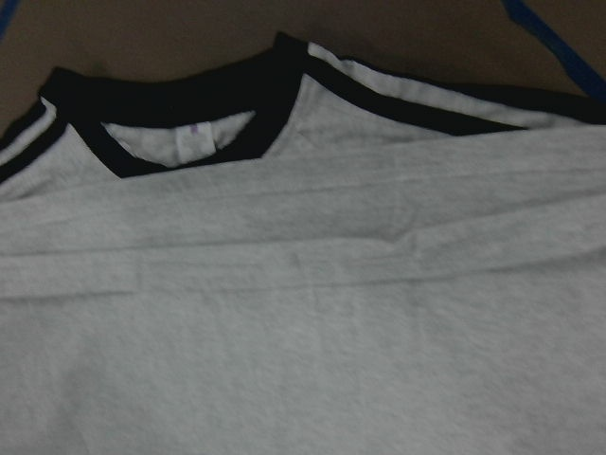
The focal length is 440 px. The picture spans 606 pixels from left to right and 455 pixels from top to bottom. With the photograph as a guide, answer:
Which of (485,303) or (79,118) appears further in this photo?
(79,118)

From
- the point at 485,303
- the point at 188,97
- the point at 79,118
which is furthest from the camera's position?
the point at 79,118

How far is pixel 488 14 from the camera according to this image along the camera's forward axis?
22.9cm

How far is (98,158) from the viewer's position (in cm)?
30.7

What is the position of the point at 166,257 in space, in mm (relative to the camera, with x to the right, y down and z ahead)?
(-96, 22, 305)

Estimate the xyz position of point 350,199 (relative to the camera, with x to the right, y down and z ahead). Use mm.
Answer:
(28, -16, 267)

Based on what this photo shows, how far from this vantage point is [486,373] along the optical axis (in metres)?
0.266

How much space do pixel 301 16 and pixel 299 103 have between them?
4.9 centimetres

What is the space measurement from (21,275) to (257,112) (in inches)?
9.34

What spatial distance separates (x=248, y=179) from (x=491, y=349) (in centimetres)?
18.2

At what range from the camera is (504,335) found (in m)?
0.259

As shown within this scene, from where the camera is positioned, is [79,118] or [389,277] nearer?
[389,277]

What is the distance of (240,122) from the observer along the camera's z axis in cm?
27.5

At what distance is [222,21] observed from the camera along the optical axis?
0.877 ft

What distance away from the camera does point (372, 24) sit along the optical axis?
0.806ft

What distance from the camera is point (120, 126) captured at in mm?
297

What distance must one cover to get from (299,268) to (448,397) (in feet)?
0.405

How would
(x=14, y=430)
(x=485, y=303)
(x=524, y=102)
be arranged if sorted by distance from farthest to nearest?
(x=14, y=430) > (x=485, y=303) > (x=524, y=102)

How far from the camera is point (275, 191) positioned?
0.278 metres

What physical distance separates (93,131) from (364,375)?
0.813 ft

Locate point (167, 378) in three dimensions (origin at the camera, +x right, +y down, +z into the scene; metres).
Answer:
(-0.102, 0.114, 0.326)

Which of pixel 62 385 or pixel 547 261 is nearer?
pixel 547 261

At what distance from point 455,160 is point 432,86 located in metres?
0.043
